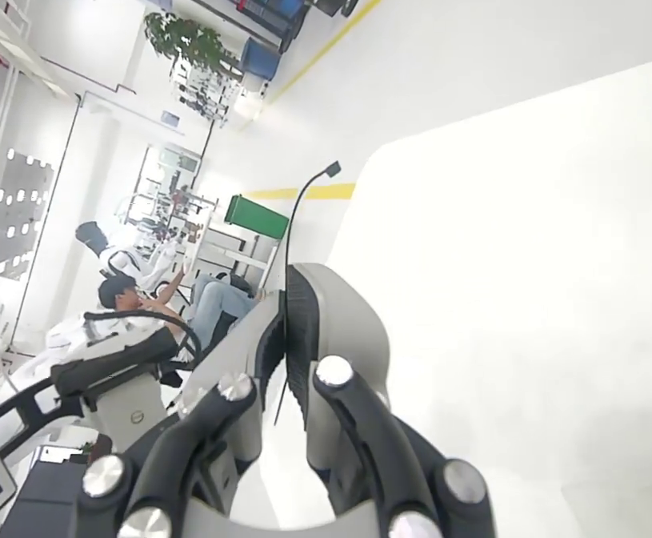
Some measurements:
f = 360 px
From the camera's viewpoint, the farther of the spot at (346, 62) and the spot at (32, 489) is the spot at (32, 489).
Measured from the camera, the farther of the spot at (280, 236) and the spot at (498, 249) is the spot at (280, 236).
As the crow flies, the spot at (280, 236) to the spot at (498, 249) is 2.7 metres.
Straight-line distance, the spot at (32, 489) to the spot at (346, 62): 5.6 metres.
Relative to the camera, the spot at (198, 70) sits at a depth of 5.7 metres.
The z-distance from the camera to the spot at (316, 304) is 0.1 metres.
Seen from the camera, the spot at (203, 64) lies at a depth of 5.5 metres.
